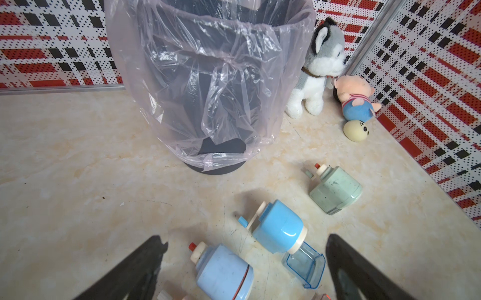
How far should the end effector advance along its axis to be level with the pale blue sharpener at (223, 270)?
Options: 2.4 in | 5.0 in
2.4 in
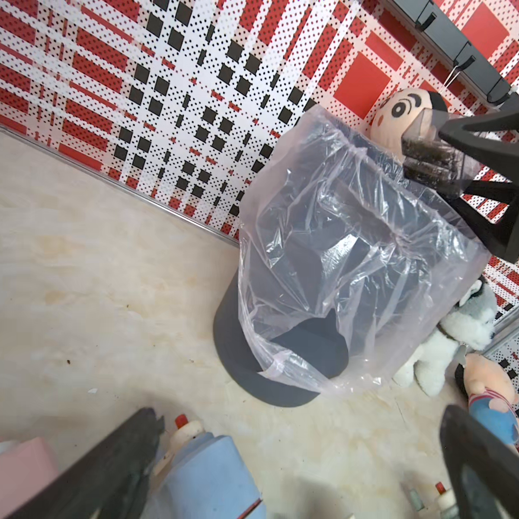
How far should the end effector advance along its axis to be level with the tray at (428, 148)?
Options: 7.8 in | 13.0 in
7.8 in
